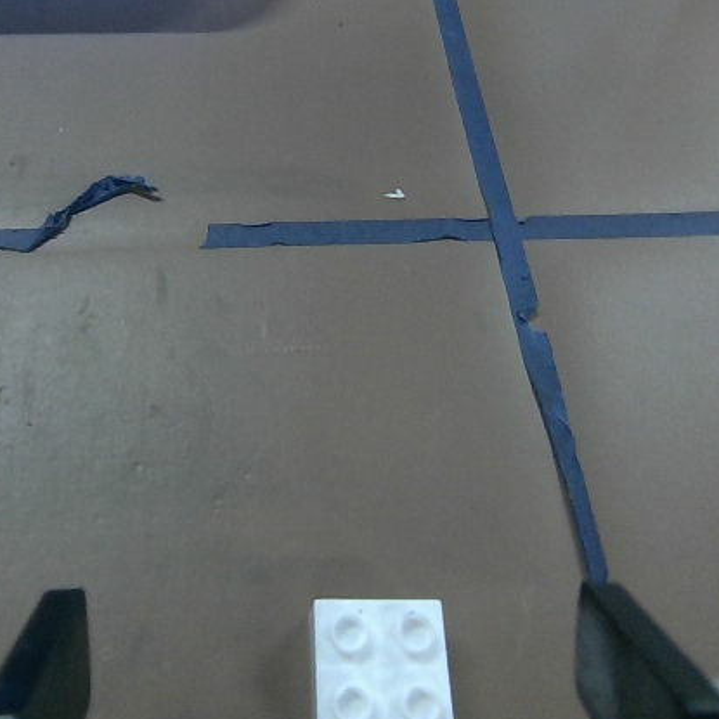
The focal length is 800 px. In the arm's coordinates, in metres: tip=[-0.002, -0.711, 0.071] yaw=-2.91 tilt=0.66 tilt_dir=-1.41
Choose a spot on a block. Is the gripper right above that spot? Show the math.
Block: pixel (382, 660)
Where the gripper would land: (315, 641)
Gap right in the image ≈ 0.015 m
Gap up in the image ≈ -0.005 m
Image right, in the arm's axes = (cos(yaw), sin(yaw)) = (cos(-2.91), sin(-2.91)) = (-0.973, -0.230)
Image up, in the arm's axes = (-sin(yaw), cos(yaw)) = (0.230, -0.973)
Move = gap right × image right + gap up × image up = 0.015 × (-0.973, -0.230) + (-0.005) × (0.230, -0.973) = (-0.016, 0.001) m
Target = tip + move = (-0.002, -0.711) + (-0.016, 0.001) = (-0.018, -0.710) m
Distance to move = √((-0.016)² + 0.001²) = 0.016 m
Lined up (within 0.02 m)? 0.016 < 0.02, so yes
